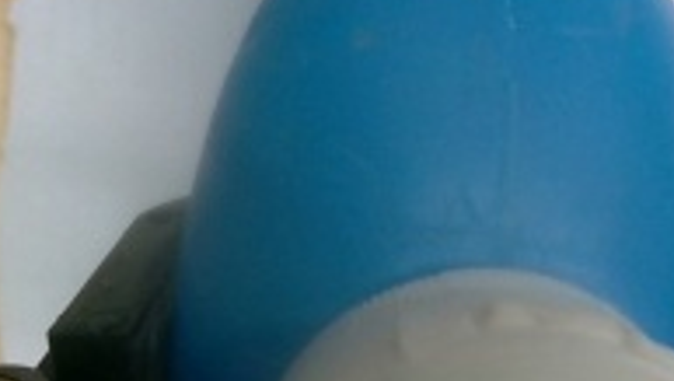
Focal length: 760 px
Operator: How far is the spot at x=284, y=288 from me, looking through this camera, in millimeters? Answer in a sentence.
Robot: The spot at x=284, y=288 sits 69 mm from the camera.
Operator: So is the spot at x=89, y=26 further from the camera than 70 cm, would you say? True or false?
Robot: false
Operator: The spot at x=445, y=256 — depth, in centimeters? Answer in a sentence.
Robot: Measured from the camera, the spot at x=445, y=256 is 6.6 cm away.
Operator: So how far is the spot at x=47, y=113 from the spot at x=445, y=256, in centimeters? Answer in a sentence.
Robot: The direct distance between the spot at x=47, y=113 and the spot at x=445, y=256 works out to 34.0 cm.
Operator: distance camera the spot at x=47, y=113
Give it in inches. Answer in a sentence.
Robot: The camera is separated from the spot at x=47, y=113 by 14.5 in.
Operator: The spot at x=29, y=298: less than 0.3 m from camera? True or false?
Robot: false
